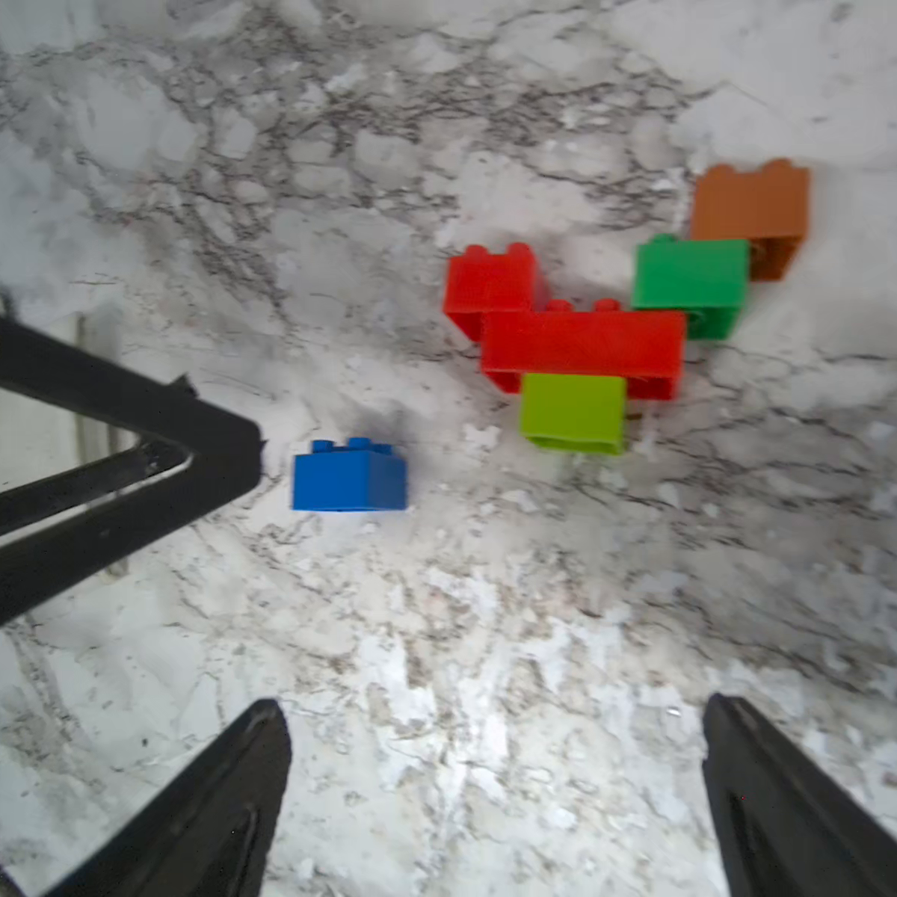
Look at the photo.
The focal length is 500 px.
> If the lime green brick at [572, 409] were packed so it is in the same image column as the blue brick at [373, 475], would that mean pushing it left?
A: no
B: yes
B: yes
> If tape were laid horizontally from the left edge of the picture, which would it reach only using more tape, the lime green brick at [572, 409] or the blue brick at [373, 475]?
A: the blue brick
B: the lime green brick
B: the lime green brick
